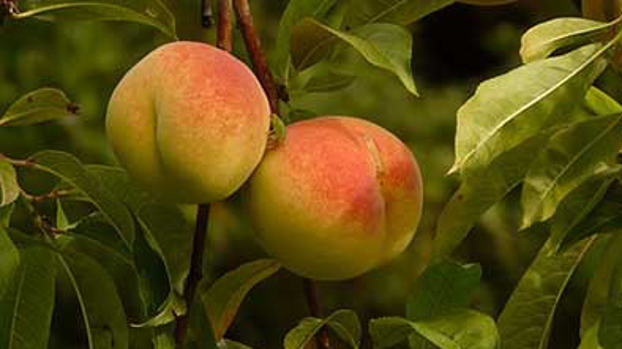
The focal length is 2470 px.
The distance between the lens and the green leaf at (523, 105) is 95 centimetres.
